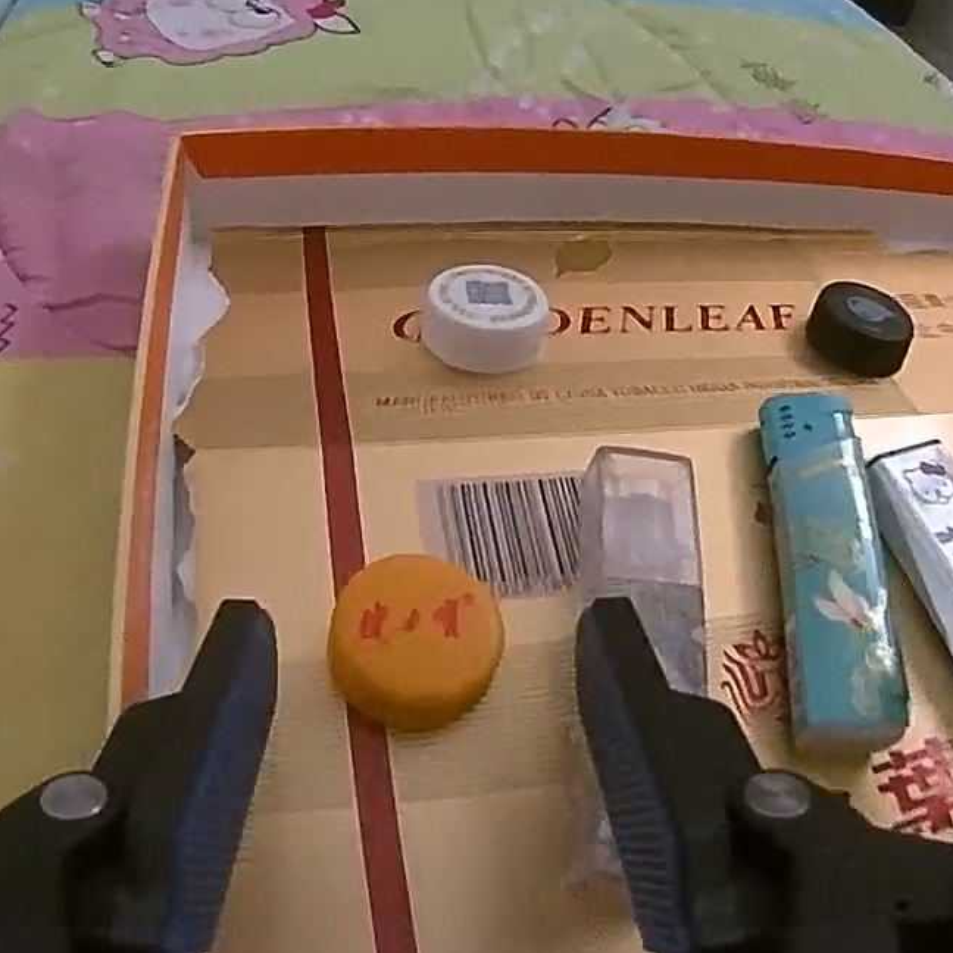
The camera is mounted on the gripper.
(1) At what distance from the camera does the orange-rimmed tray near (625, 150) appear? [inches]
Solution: 9.7 inches from the camera.
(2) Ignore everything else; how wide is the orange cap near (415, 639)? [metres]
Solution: Probably around 0.029 metres.
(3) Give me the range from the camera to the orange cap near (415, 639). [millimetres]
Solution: It's roughly 146 millimetres from the lens.
